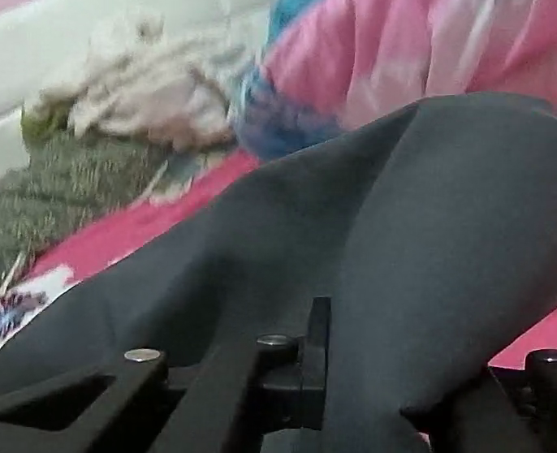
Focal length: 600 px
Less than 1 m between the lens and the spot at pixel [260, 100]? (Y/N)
Y

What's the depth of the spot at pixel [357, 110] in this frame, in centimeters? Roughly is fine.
About 62 cm

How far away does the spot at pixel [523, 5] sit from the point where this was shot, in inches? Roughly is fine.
About 18 in

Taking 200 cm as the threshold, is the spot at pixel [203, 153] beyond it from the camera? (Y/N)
N

